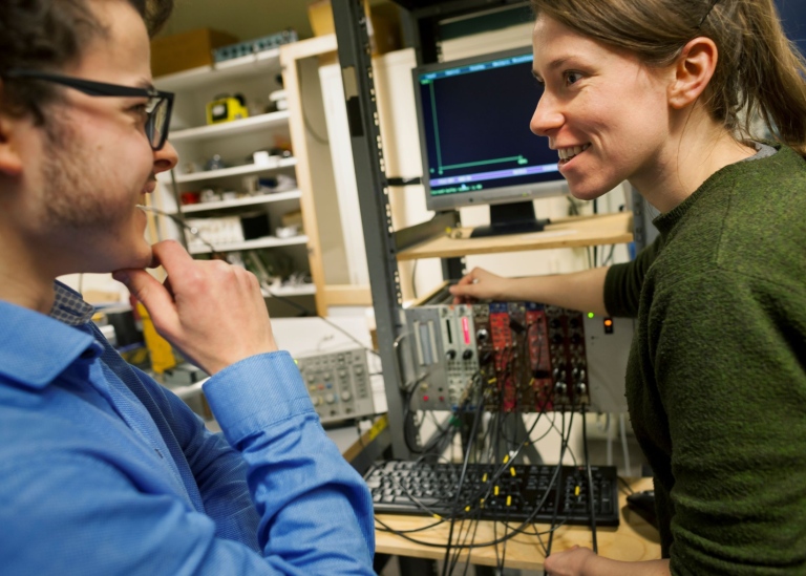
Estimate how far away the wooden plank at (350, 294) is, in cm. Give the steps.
Opposite edges: (324, 296), (371, 295)
Real span across the line of sight ≈ 30.5 cm
Apparent span = sqrt((371 - 324)^2 + (296 - 295)^2) = 47 px
Focal length ≈ 570 px
Distance from the camera = focal length * real span / apparent span = 570 * 30.5 / 47 = 369.9 cm
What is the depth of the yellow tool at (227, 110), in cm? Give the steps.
Opposite edges: (206, 114), (247, 107)
Real span across the line of sight ≈ 28.4 cm
Apparent span = sqrt((247 - 206)^2 + (114 - 107)^2) = 42 px
Distance from the camera = focal length * real span / apparent span = 570 * 28.4 / 42 = 385.4 cm
